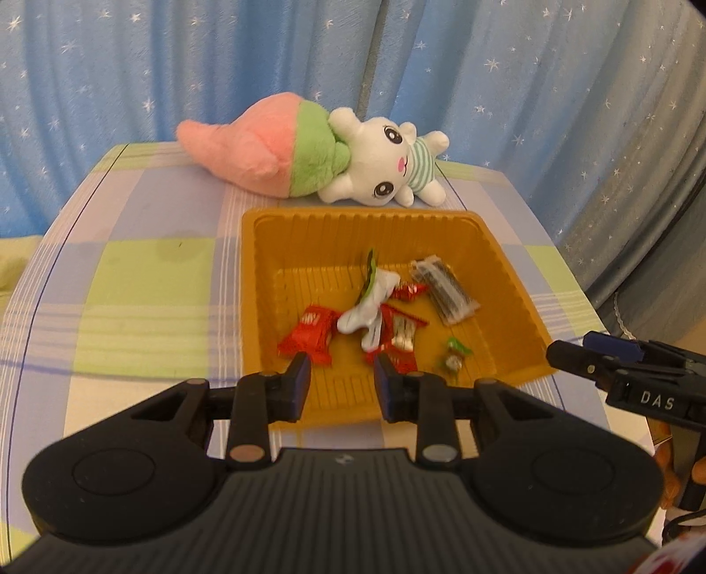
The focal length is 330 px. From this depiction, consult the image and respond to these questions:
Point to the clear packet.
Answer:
(443, 291)

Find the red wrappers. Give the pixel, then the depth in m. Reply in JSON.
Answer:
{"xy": [308, 333], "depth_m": 0.281}

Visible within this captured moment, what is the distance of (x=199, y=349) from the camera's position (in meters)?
0.28

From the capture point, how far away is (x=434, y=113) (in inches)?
23.97

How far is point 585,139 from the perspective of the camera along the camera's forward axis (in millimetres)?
622

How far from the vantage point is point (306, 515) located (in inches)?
1.73

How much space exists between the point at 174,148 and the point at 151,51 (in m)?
0.20

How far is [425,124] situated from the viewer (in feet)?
2.08

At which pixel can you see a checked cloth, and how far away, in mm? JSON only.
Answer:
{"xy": [146, 287], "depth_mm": 309}

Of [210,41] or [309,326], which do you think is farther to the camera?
[210,41]

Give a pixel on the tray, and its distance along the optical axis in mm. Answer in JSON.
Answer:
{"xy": [521, 304], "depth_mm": 299}

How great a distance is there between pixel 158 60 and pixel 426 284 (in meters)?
0.58

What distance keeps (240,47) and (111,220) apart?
0.38m

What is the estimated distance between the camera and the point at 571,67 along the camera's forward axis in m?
0.52

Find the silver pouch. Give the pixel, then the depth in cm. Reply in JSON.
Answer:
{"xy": [368, 306], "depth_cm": 30.8}

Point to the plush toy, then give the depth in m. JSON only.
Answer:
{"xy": [308, 152], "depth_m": 0.359}

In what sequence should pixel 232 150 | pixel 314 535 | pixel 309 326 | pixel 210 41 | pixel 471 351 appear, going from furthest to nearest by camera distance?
pixel 210 41, pixel 232 150, pixel 471 351, pixel 309 326, pixel 314 535

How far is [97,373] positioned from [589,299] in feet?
5.21

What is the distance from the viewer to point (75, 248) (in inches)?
12.52

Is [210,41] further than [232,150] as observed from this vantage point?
Yes

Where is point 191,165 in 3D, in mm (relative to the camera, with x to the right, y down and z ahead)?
(-244, -182, 460)

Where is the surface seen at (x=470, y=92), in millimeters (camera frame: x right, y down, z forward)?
(250, -374, 542)

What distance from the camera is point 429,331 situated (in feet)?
1.09
